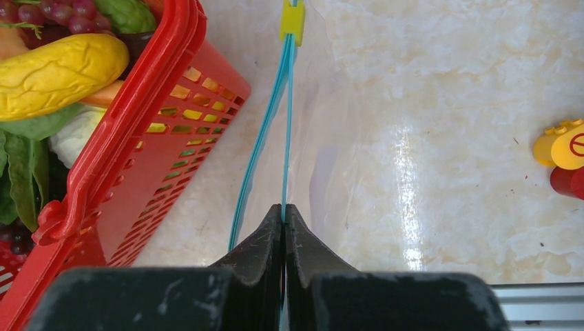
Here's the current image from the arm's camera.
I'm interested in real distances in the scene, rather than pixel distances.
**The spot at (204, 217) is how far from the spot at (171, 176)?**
About 11.6 cm

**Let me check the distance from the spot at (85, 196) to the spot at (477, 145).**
About 37.9 cm

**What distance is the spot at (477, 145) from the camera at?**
About 34.4 cm

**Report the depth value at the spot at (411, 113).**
About 35.3 cm

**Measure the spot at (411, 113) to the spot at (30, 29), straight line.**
About 40.5 cm

